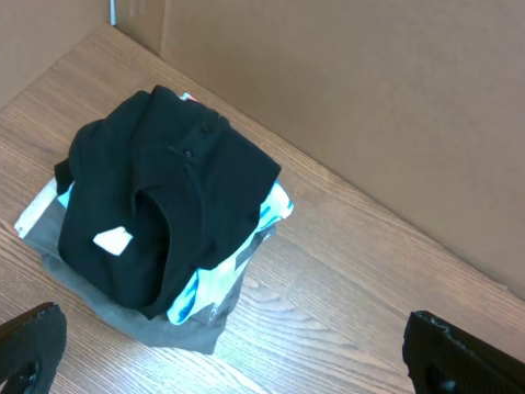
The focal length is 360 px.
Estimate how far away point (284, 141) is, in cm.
65.8
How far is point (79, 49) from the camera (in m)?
0.608
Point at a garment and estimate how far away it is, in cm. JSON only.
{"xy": [173, 178], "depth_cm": 34.5}
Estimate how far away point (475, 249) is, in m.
0.650
